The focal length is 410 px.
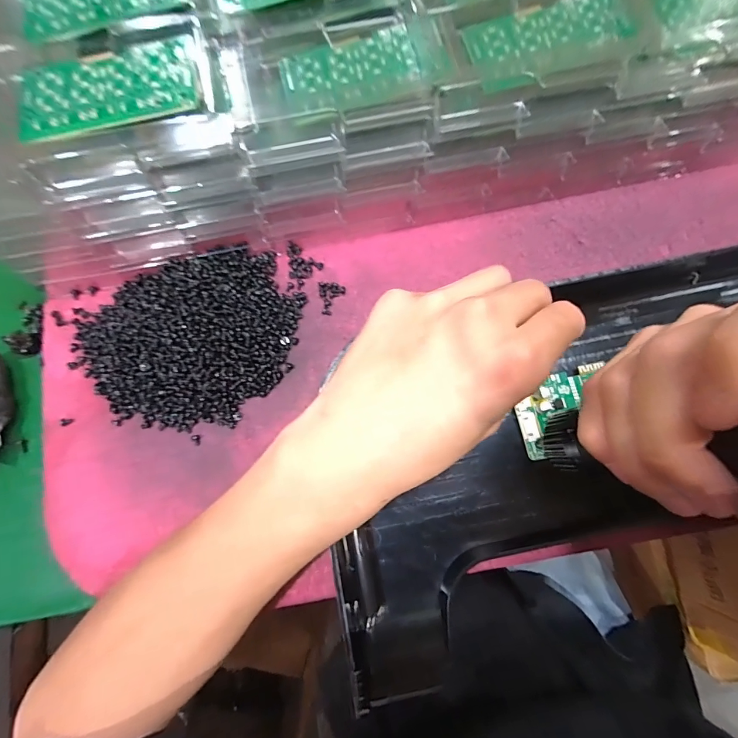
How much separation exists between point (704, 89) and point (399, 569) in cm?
31.8

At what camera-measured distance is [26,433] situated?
258 mm

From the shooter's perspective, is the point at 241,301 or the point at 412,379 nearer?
the point at 412,379

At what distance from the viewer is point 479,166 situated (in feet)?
0.869

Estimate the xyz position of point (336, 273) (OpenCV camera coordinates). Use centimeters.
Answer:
(-2.2, -6.5, 27.6)

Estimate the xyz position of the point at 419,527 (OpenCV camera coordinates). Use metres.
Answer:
(0.029, 0.092, 0.234)

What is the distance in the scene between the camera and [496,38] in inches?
9.55

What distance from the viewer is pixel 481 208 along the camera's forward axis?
0.284m

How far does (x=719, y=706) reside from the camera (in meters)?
0.785

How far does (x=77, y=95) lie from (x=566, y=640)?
516 millimetres

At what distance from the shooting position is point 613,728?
25.9 cm

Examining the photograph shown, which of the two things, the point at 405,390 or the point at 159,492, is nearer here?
the point at 405,390

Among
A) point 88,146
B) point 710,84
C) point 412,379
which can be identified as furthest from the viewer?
point 710,84

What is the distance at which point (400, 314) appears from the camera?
0.561 feet

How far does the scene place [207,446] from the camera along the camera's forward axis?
0.823 feet

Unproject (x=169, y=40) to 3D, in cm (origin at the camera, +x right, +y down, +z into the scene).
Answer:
(-10.6, -17.4, 21.5)

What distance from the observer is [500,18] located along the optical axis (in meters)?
0.247

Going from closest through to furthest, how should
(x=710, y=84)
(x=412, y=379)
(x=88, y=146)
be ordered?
(x=412, y=379), (x=88, y=146), (x=710, y=84)

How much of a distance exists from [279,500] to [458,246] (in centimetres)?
20.5

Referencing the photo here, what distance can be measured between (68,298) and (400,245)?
22.7 centimetres

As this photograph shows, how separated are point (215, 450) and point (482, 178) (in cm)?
24.6

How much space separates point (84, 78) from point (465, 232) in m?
0.236

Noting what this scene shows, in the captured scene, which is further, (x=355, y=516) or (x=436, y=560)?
(x=436, y=560)
